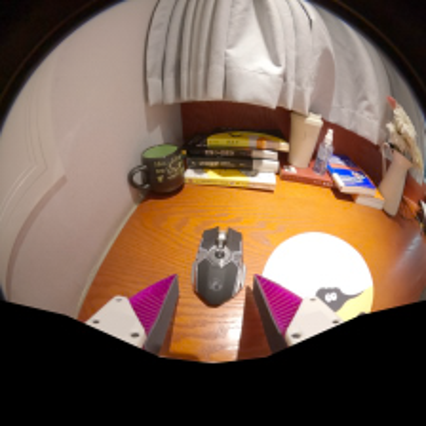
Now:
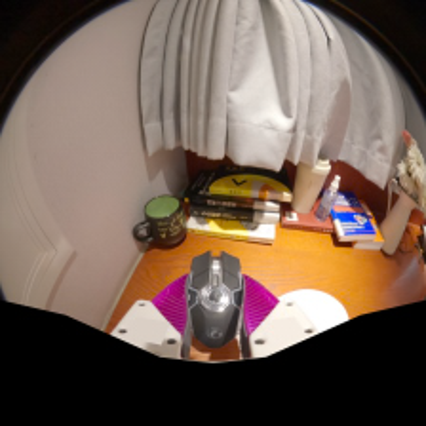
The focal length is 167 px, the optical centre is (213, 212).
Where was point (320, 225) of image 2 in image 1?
[319, 177]
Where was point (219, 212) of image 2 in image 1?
[217, 160]
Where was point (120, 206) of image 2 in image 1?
[119, 145]
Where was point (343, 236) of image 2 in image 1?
[344, 187]
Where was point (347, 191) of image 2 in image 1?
[341, 153]
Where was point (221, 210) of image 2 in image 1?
[219, 159]
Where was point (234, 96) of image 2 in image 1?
[231, 51]
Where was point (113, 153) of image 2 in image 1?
[118, 95]
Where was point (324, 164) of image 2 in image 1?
[316, 117]
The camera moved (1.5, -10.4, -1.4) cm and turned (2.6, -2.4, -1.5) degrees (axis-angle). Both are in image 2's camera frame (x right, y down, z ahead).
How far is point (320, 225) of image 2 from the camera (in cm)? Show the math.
Match in image 1: (319, 177)
Lens distortion: too large to triangulate
Estimated depth ≈ 38.5 cm
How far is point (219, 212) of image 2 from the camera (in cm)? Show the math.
Match in image 1: (217, 160)
Lens distortion: small
Without the rotation = (217, 160) rotated by (-2.6, 2.4, 1.5) degrees = (225, 168)
Parallax in y = 168 − 212 = -44 px
Pixels from centre = 168 − 212 = -44 px
Depth = (focal length × move down − pixels from centre × move ahead) ÷ parallax = (167 × (-10.4) − (-44) × (-1.4)) ÷ (-44) = (-1736.8 − 61.6) ÷ (-44) = -1798.4 ÷ (-44) = 40.9 cm
